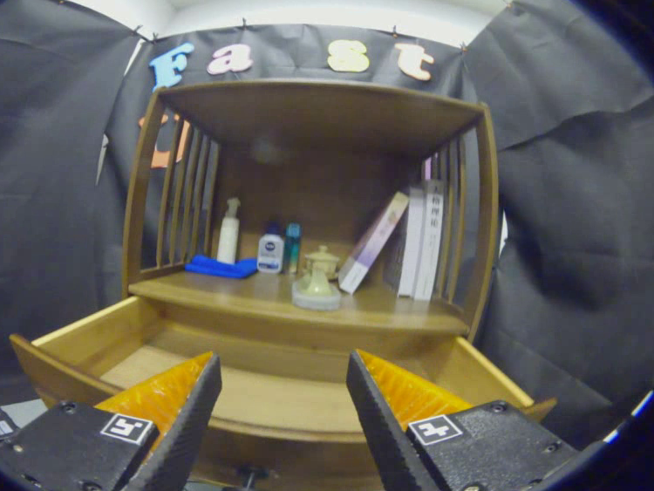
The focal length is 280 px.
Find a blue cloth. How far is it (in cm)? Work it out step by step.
Location: (207, 266)
Opposite edges: (187, 265), (256, 268)
Size in the image = √((256 − 187)² + (268 − 265)²) = 69 px
Real size ≈ 15.7 cm
Depth = focal length × real size ÷ size in the image = 280 × 15.7 ÷ 69 = 63.7 cm
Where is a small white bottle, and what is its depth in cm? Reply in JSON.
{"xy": [230, 225], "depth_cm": 69.0}
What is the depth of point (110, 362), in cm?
31.5
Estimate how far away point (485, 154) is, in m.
0.319
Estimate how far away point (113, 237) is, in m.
1.074
